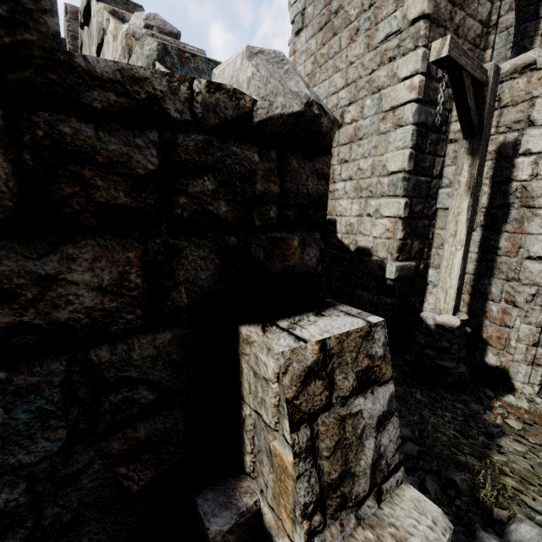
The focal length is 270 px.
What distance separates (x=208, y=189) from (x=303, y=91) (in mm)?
787

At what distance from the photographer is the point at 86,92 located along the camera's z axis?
1.02 metres

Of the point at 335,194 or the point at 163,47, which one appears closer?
the point at 163,47

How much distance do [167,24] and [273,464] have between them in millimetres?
4528

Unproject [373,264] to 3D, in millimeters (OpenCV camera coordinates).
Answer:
(2214, -137, 5832)

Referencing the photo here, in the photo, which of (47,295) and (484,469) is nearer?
(47,295)

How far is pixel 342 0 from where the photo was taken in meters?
6.14

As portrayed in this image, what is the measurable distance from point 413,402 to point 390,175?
4.03 meters

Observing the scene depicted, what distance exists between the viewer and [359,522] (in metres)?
1.39

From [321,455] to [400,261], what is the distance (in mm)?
4943

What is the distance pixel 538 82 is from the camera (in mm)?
4199

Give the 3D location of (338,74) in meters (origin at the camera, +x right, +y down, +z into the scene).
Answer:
(1.59, -4.66, 6.42)

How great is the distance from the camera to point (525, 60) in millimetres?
4281

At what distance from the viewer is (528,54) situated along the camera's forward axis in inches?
167

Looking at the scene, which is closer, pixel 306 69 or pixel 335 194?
pixel 335 194

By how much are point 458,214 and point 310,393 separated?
13.6 ft

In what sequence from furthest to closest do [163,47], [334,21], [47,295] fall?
[334,21] > [163,47] > [47,295]

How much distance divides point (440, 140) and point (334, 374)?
231 inches

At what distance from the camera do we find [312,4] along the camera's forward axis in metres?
7.04

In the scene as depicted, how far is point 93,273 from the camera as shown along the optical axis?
1.14 m

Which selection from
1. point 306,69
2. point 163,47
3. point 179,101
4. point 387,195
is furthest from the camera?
point 306,69

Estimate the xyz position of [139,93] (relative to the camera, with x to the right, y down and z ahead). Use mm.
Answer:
(-540, -728, 1111)

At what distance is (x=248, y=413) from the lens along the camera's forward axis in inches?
59.1
